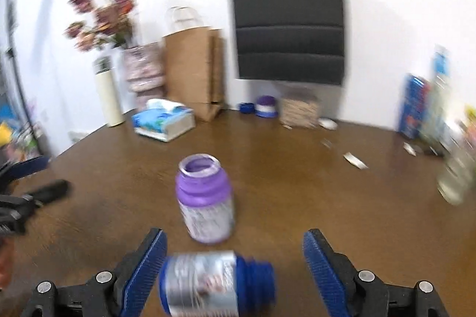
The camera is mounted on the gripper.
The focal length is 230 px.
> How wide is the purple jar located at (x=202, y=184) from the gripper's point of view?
0.061 m.
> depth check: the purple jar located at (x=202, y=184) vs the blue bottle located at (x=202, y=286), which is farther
The purple jar.
